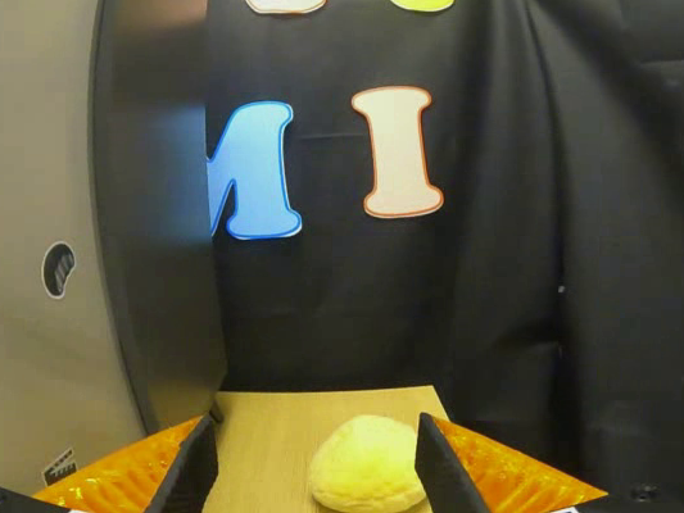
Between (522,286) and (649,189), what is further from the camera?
(522,286)

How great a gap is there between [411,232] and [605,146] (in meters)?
0.401

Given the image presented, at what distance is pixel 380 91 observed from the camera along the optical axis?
2.256ft

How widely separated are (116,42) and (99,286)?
23.8cm

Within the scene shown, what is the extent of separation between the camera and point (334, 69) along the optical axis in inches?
26.78

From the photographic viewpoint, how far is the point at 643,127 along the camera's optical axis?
1.704 feet

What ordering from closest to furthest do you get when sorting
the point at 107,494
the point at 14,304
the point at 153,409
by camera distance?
1. the point at 107,494
2. the point at 14,304
3. the point at 153,409

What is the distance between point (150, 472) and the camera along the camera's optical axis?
0.093 m

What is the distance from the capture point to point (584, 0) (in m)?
0.539

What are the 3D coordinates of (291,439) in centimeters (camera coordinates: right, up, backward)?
(-6.8, -29.9, -52.9)

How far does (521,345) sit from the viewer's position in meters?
0.695

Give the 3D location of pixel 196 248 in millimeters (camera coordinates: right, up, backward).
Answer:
(-195, 13, -524)

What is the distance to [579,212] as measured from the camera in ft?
2.076

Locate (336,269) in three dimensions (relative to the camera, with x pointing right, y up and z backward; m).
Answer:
(-0.008, -0.026, -0.697)

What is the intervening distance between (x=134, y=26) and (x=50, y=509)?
0.413 meters

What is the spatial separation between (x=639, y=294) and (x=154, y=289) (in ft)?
2.359

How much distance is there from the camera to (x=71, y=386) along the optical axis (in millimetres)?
239

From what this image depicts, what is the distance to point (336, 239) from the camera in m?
0.694

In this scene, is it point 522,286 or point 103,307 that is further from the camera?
point 522,286

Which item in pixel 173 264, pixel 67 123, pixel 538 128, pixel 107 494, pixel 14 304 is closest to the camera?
pixel 107 494

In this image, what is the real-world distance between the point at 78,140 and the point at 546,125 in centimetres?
72.0

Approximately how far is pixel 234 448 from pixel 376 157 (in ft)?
1.897

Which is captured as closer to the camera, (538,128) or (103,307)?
(103,307)
